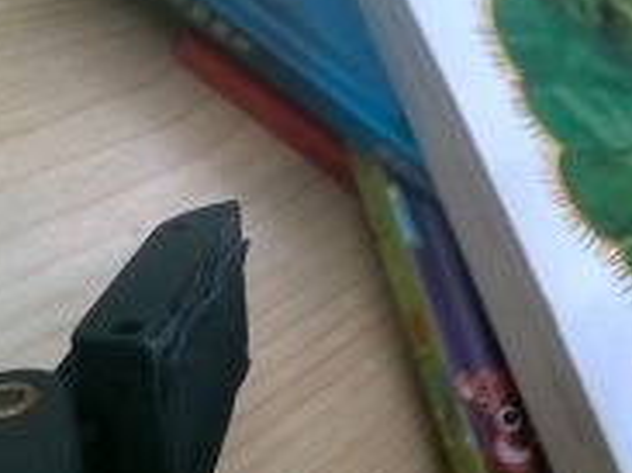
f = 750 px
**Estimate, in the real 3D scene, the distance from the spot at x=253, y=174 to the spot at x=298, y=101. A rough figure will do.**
Roughly 0.02 m

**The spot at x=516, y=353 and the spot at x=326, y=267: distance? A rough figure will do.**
Roughly 0.04 m

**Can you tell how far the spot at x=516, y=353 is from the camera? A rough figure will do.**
Roughly 0.14 m

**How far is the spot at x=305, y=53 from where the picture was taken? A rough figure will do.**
Roughly 0.14 m

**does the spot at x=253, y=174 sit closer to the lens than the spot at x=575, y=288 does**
No

